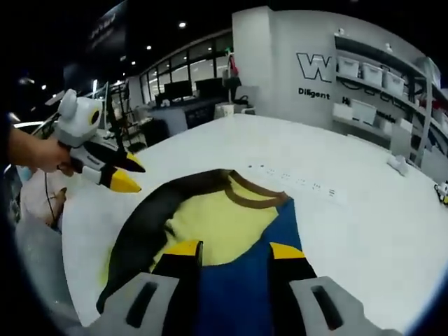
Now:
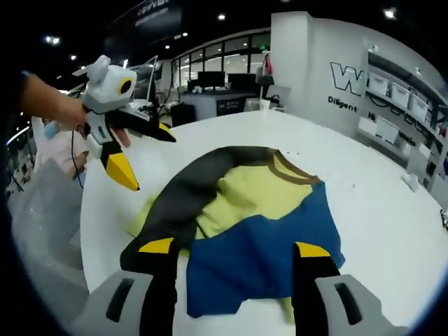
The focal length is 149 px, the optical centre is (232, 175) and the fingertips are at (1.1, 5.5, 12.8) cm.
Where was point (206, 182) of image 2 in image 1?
[152, 229]
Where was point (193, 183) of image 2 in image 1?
[139, 232]
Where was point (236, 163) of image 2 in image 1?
[187, 196]
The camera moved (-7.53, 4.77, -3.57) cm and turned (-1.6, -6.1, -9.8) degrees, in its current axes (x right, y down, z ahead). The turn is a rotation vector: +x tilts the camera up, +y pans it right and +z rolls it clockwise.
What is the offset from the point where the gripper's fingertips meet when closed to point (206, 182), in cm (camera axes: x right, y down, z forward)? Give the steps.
In image 1: (152, 229)
Lens distortion: too large to triangulate
Depth ≈ 26.0 cm
Right of the camera = (x − centre x) × depth / focal length = (206 − 232) × 26.0 / 149 = -4.5 cm
Down from the camera = (y − centre y) × depth / focal length = (182 − 175) × 26.0 / 149 = 1.2 cm
Offset = (right, down, depth) − fingertips = (-4.5, 1.2, 26.0) − (1.1, 5.5, 12.8) = (-5.6, -4.3, 13.2) cm
Between the fingers? no
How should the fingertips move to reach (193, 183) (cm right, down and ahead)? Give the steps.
In image 1: (139, 232)
Lens distortion: too large to triangulate
Depth ≈ 25.4 cm
Right of the camera ≈ -6.8 cm
Down from the camera ≈ 1.5 cm
Offset = (right, down, depth) − fingertips = (-6.8, 1.5, 25.4) − (1.1, 5.5, 12.8) = (-7.9, -4.0, 12.6) cm
Between the fingers? no
